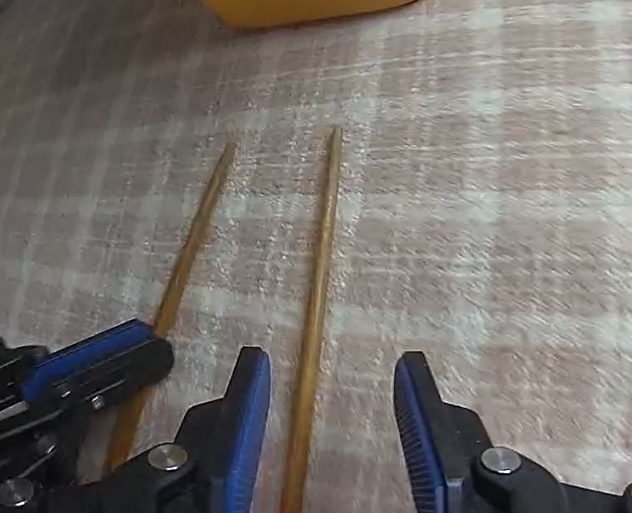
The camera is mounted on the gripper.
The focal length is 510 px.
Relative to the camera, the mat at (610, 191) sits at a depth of 14.1 centimetres.
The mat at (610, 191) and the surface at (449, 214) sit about 5.4 centimetres from each other.
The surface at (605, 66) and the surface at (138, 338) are 20.0 centimetres apart.
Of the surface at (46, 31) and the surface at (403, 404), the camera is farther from the surface at (46, 31).
